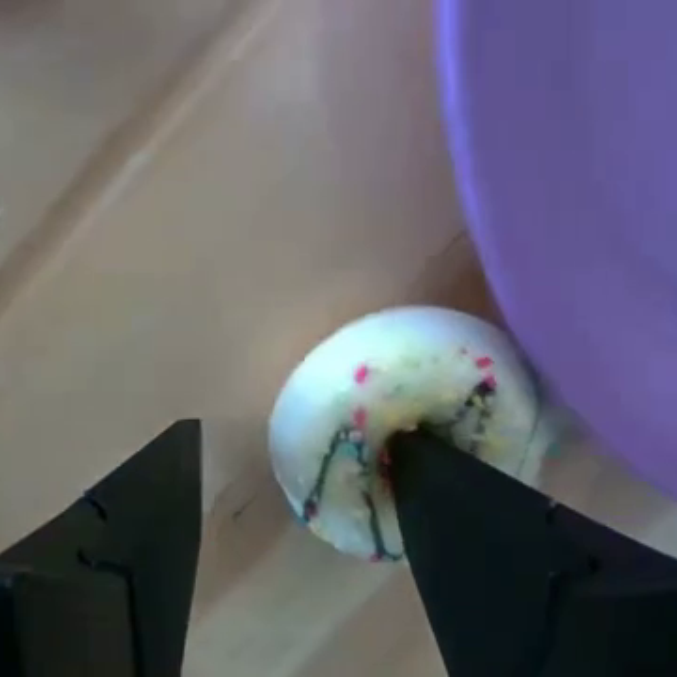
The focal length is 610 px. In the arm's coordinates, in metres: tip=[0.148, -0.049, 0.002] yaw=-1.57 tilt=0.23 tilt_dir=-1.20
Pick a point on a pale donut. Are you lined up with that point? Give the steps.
Pale donut: at (377, 386)
Spot straight below the gripper: (305, 449)
Offset right in the picture ≈ 0.012 m
Offset up in the picture ≈ 0.012 m
Picture right, in the arm's axes = (cos(yaw), sin(yaw)) = (cos(-1.57), sin(-1.57)) = (0.001, -1.000)
Picture up, in the arm's axes = (-sin(yaw), cos(yaw)) = (1.000, 0.001)
Move = offset right × picture right + offset up × picture up = 0.012 × (0.001, -1.000) + 0.012 × (1.000, 0.001) = (0.012, -0.012) m
Goal = tip + move = (0.148, -0.049) + (0.012, -0.012) = (0.160, -0.061) m
Distance to move = √(0.012² + (-0.012)²) = 0.017 m
Lined up (within 0.02 m)? 0.017 < 0.02, so yes
